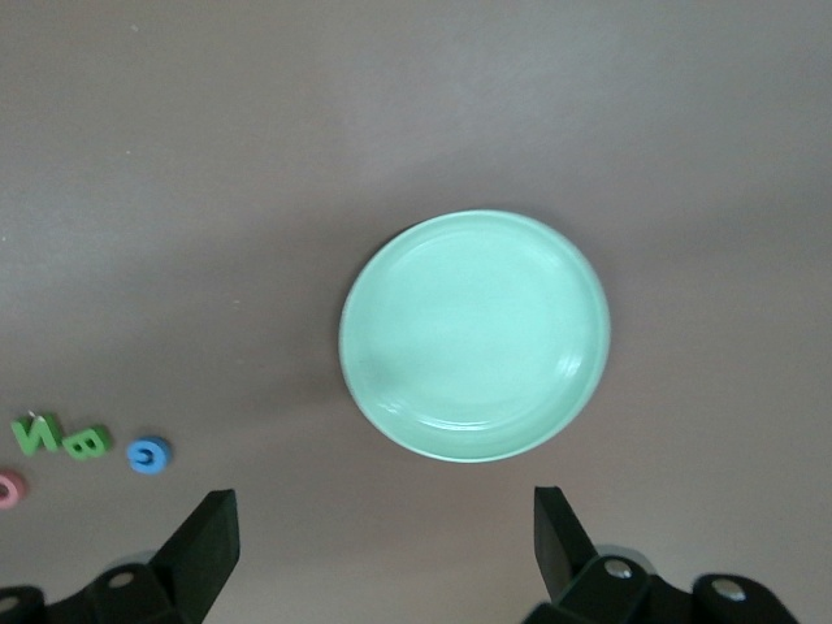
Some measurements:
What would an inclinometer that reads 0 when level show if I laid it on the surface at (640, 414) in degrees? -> 0
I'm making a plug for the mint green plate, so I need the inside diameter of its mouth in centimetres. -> 19.0
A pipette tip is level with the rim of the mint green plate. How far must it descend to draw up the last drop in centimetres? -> 2.1
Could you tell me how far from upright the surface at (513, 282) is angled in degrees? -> 88
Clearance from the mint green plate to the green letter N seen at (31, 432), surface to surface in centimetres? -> 25.0
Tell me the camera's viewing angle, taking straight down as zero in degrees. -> 16
